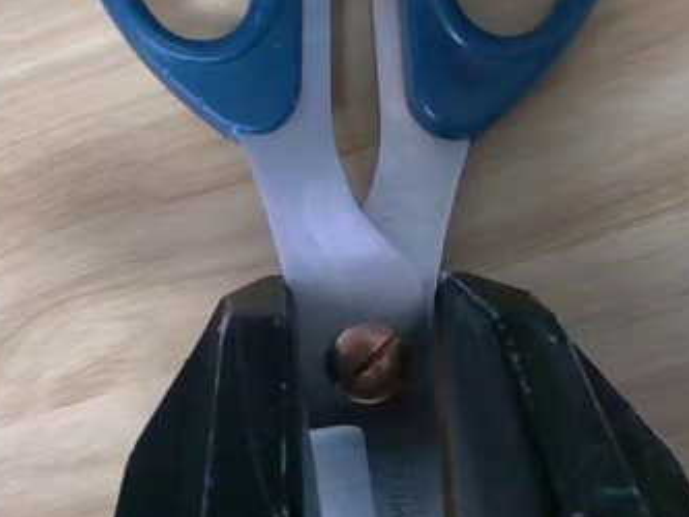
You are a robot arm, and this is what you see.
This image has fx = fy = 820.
Prompt: I need to know: is the spot at pixel (559,412) nearer the camera than the spot at pixel (96,462) is? Yes or no?
Response: yes

Prompt: please estimate depth for the spot at pixel (263,42)
Tell me briefly.
Response: Looks like 10.2 cm.

Prompt: Using depth, how far is the spot at pixel (263,42) from the spot at pixel (96,462)? Answer in a sentence.
Response: My estimate is 6.5 cm.

